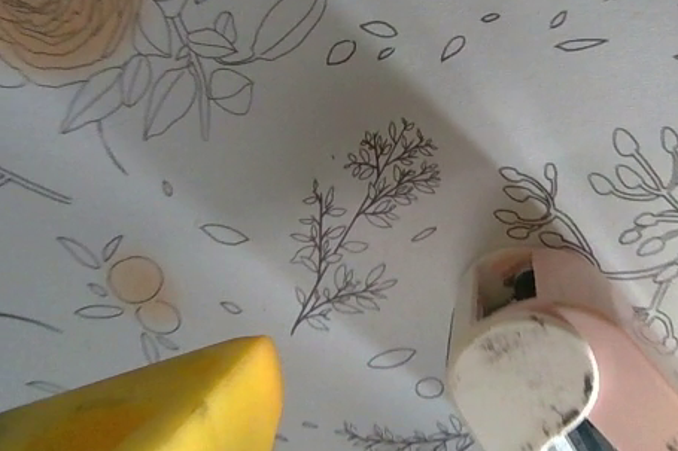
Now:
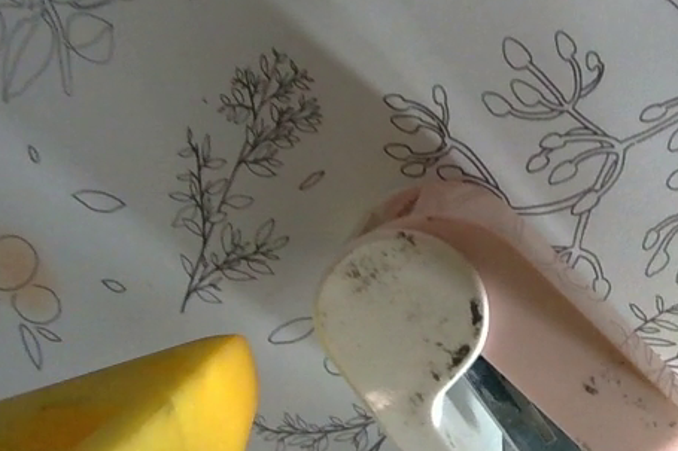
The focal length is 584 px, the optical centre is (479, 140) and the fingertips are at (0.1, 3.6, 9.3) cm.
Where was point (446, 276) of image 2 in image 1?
[567, 353]
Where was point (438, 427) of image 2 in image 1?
out of view
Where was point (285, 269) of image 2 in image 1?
[390, 306]
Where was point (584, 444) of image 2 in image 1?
out of view
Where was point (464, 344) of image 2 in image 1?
[574, 408]
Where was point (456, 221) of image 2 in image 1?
[579, 307]
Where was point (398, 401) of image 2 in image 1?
[511, 448]
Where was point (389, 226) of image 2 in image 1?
[520, 308]
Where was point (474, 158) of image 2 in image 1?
[574, 228]
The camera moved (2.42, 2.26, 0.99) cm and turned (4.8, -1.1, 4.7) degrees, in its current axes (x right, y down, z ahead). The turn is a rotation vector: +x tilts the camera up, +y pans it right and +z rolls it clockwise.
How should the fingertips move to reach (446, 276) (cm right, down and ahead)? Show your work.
Same point in image 1: (567, 353)
Lens distortion: small
Without the rotation = (567, 353) rotated by (-4.8, 1.1, -4.7) degrees = (602, 402)
Shift in x = 602 − 446 = 156 px
Pixels from centre = 602 − 479 = 123 px
Depth = (focal length × move right − pixels from centre × move ahead) ÷ shift = (584 × 2.42 − 123 × 0.99) ÷ 156 = (1413.28 − 121.77) ÷ 156 = 1291.51 ÷ 156 = 8.3 cm
Right of the camera = (x − centre x) × depth ÷ focal length = (446 − 479) × 8.3 ÷ 584 = -0.5 cm
Down from the camera = (y − centre y) × depth ÷ focal length = (276 − 140) × 8.3 ÷ 584 = 1.9 cm
Offset = (right, down, depth) − fingertips = (-0.5, 1.9, 8.3) − (0.1, 3.6, 9.3) = (-0.6, -1.7, -1.0) cm
If I closed now, would that point be between the fingertips? no
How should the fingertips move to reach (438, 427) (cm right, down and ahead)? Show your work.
Same point in image 1: out of view, so can't triangulate
Depth ≈ 8.9 cm
Right of the camera = (x − centre x) × depth ÷ focal length = (438 − 479) × 8.9 ÷ 584 = -0.6 cm
Down from the camera = (y − centre y) × depth ÷ focal length = (427 − 140) × 8.9 ÷ 584 = 4.4 cm
Offset = (right, down, depth) − fingertips = (-0.6, 4.4, 8.9) − (0.1, 3.6, 9.3) = (-0.7, 0.8, -0.4) cm
If I closed now, would that point be between the fingertips? yes
